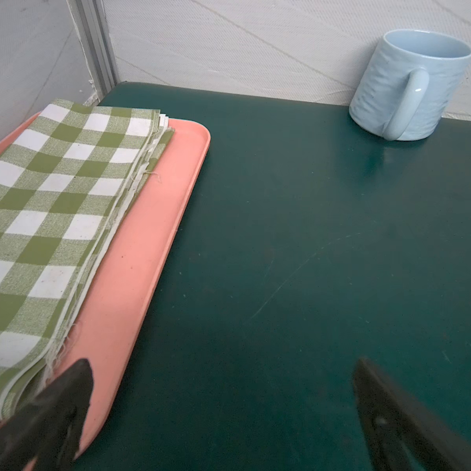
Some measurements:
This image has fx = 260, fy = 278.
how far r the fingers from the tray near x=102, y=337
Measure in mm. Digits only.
108

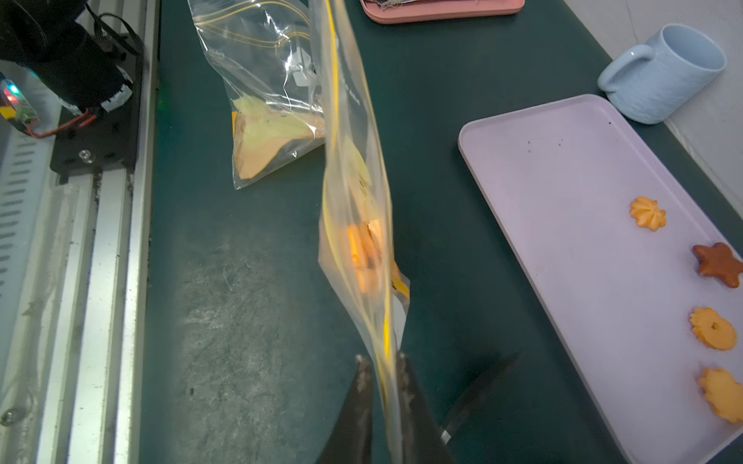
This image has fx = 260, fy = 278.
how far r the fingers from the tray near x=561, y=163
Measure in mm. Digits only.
386

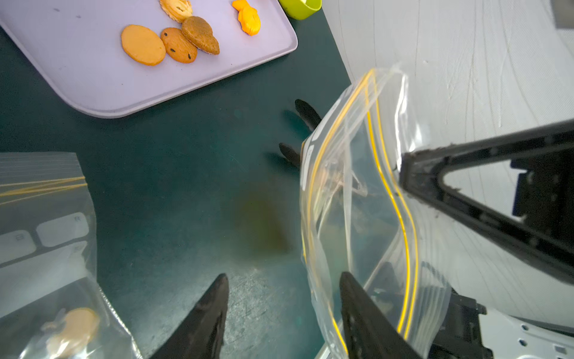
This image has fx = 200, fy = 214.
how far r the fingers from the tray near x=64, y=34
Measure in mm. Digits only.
282

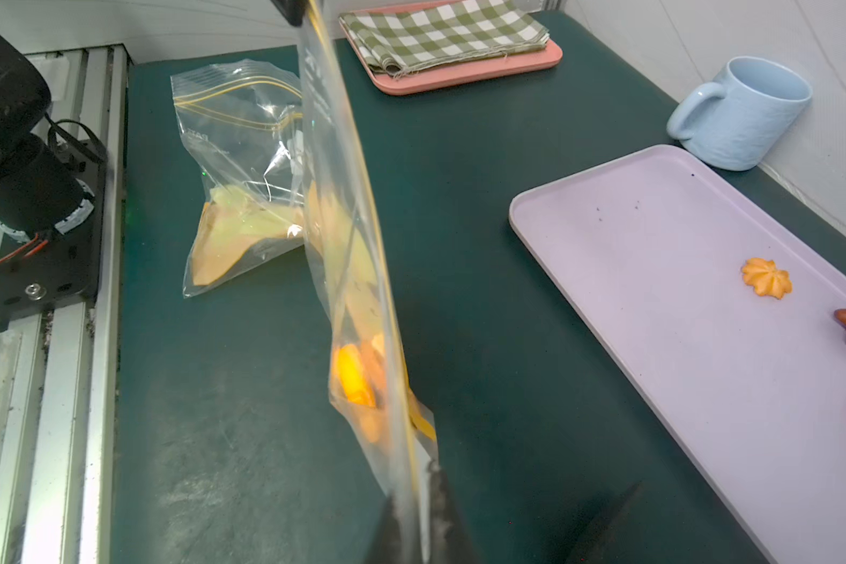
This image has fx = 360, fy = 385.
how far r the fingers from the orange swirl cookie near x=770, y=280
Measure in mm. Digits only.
434

